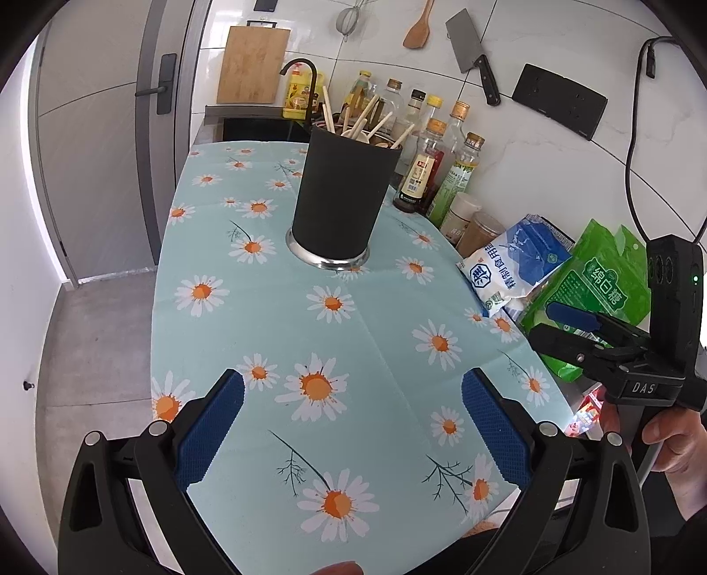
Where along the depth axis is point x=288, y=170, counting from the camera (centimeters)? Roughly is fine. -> The camera is 54 centimeters from point x=288, y=170.
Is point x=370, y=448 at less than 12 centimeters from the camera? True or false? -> False
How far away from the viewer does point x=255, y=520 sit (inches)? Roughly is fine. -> The camera is 5 inches from point x=255, y=520.
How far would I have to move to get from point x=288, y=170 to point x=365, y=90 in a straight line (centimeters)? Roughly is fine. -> Around 34 centimeters, point to point.
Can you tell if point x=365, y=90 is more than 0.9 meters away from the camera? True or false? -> False
